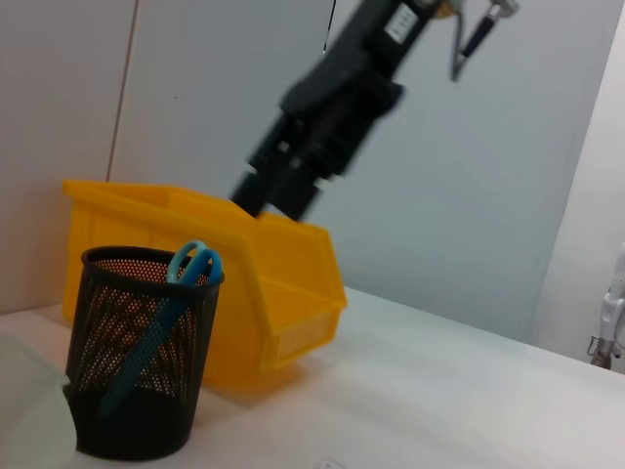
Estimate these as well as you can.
Prompt: Looking at this photo, what's the depth of point (20, 323) in centimeters? Format: JSON
Response: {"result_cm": 49.3}

Prompt: Looking at this photo, what's the depth of the scissors at (165, 309) in centimeters? Format: JSON
Response: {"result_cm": 32.4}

Prompt: Looking at this photo, what's the depth of point (234, 432) in centimeters? Format: JSON
Response: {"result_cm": 39.2}

Prompt: Looking at this photo, what's the depth of point (493, 288) in centimeters? Format: JSON
Response: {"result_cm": 89.7}

Prompt: Looking at this photo, what's the depth of point (401, 396) in centimeters? Format: JSON
Response: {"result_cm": 51.4}

Prompt: Looking at this photo, what's the depth of point (26, 307) in centimeters? Format: JSON
Response: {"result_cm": 52.4}

